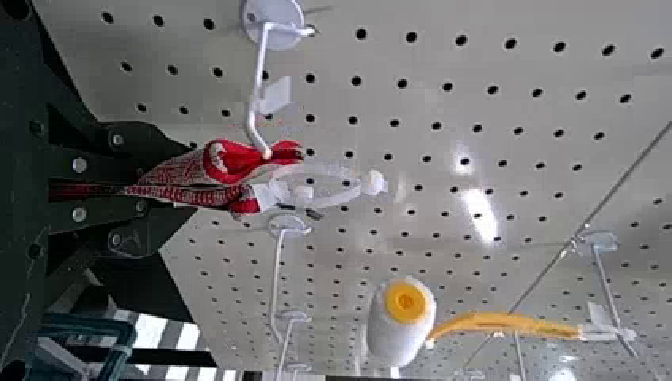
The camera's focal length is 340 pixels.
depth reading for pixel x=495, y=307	40.1 centimeters
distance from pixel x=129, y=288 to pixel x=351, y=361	42.2 centimeters
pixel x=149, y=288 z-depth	61.1 centimeters
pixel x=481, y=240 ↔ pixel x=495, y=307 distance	13.5 centimeters
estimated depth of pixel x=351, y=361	52.7 centimeters
